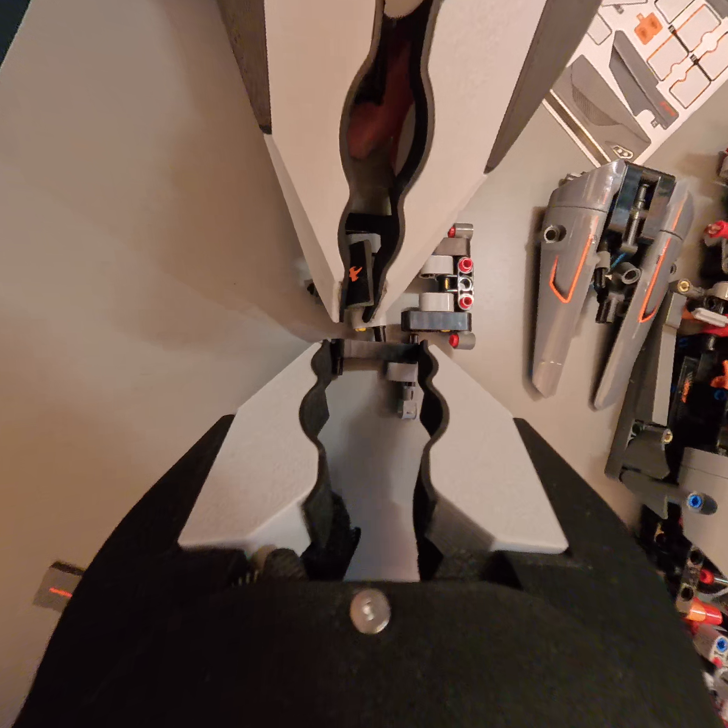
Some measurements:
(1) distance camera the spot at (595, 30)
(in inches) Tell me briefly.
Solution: From the lens, the spot at (595, 30) is about 6.8 in away.
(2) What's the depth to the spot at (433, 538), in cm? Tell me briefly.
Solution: The spot at (433, 538) sits 7.4 cm from the camera.
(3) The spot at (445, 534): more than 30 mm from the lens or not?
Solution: Yes
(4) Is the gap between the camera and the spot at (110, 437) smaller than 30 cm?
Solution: Yes
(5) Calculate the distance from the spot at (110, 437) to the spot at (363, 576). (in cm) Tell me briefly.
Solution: Taking depth into account, the spot at (110, 437) and the spot at (363, 576) are 12.7 cm apart.
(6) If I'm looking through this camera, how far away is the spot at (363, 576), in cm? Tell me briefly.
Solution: The camera sees the spot at (363, 576) at a depth of 15.5 cm.
